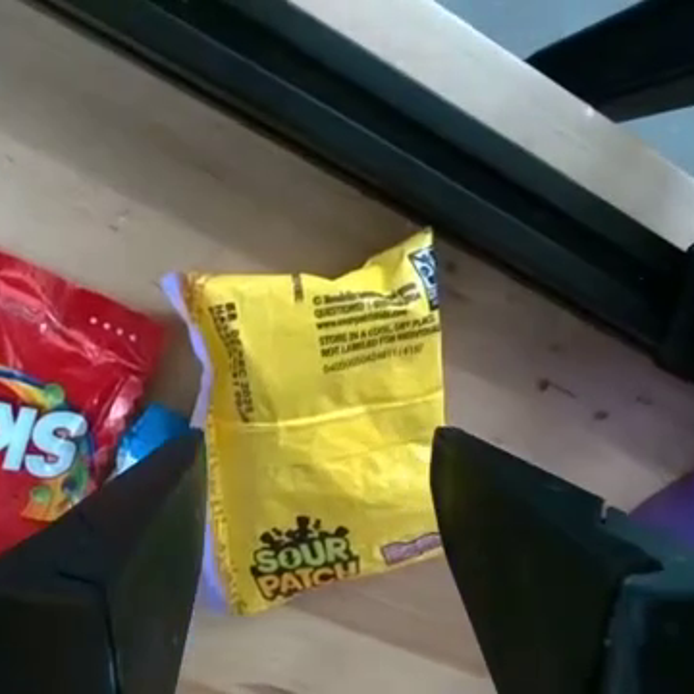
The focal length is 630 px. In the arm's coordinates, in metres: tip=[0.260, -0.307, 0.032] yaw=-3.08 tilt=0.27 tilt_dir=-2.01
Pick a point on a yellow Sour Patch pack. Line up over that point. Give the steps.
Yellow Sour Patch pack: at (319, 417)
Spot straight below the gripper: (308, 428)
Offset right in the picture ≈ 0.002 m
Offset up in the picture ≈ 0.003 m
Picture right, in the arm's axes = (cos(yaw), sin(yaw)) = (cos(-3.08), sin(-3.08)) = (-0.998, -0.062)
Picture up, in the arm's axes = (-sin(yaw), cos(yaw)) = (0.062, -0.998)
Move = offset right × picture right + offset up × picture up = 0.002 × (-0.998, -0.062) + 0.003 × (0.062, -0.998) = (-0.002, -0.003) m
New position = tip + move = (0.260, -0.307) + (-0.002, -0.003) = (0.258, -0.310) m
Length of the move = √((-0.002)² + (-0.003)²) = 0.004 m
Lined up before the move (within 0.02 m)? 0.004 < 0.02, so yes
